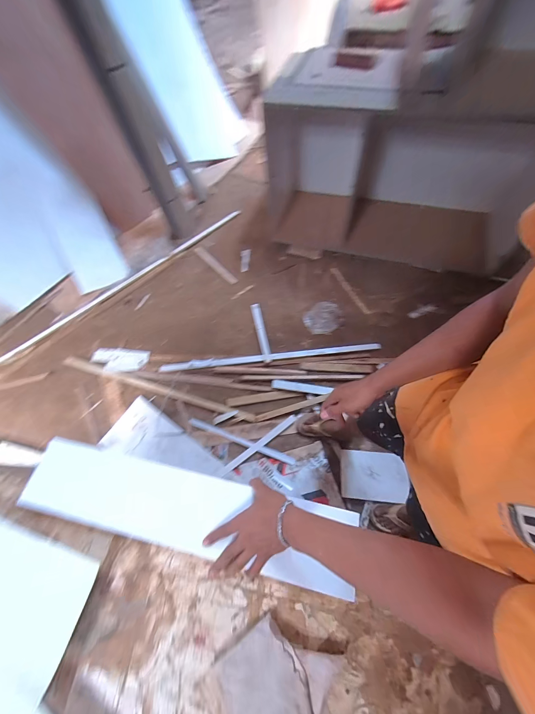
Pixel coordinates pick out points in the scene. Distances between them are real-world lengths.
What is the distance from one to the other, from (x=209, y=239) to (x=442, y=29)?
68.14 inches

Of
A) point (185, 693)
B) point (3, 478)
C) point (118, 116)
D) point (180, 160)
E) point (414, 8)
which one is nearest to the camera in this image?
point (185, 693)

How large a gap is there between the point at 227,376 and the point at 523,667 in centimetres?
133.5

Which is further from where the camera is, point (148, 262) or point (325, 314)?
point (148, 262)

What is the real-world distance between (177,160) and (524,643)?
270.7 cm

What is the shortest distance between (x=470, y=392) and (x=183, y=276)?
1.87 m

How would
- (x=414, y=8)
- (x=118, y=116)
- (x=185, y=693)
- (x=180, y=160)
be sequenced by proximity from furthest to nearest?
(x=180, y=160)
(x=414, y=8)
(x=118, y=116)
(x=185, y=693)

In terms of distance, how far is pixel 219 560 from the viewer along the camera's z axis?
1.508ft

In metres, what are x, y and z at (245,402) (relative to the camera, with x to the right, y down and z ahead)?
(-0.117, 0.236, 1.388)

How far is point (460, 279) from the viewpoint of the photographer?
1561 mm

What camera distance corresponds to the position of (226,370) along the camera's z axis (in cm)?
147.6

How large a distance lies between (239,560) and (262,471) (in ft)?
2.65

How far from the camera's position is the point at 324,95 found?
1.24 meters

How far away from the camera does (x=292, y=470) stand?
1.23m

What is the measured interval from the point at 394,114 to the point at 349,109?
21.9cm

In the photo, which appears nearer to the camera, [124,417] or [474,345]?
[474,345]

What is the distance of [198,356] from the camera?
5.008 feet

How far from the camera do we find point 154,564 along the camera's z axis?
486 millimetres

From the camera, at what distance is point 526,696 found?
19.9cm

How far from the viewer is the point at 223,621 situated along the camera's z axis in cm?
44.4

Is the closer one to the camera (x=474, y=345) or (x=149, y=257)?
(x=474, y=345)

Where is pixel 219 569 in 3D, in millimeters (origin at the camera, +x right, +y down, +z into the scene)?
(-82, 365, 455)

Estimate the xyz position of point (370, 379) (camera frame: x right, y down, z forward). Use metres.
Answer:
(0.204, 0.045, 0.525)
